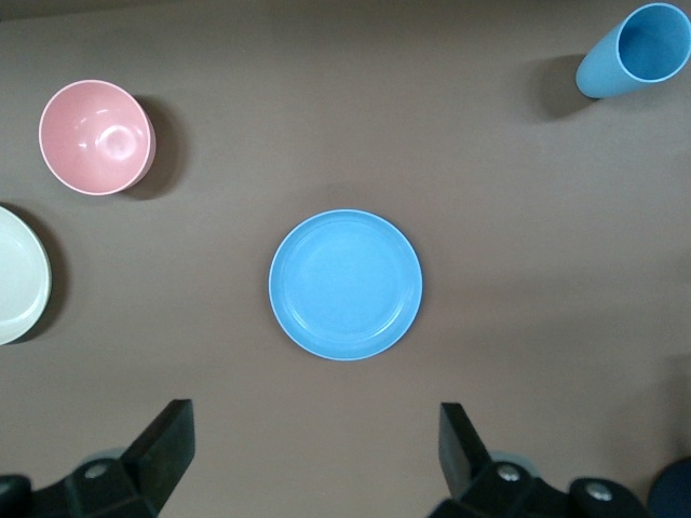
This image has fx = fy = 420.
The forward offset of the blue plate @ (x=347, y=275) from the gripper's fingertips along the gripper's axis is 39.5 cm.
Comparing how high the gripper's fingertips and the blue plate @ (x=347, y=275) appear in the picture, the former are lower.
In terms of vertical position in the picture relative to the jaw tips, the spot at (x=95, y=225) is further up.
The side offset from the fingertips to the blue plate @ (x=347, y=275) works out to 1.3 cm right.
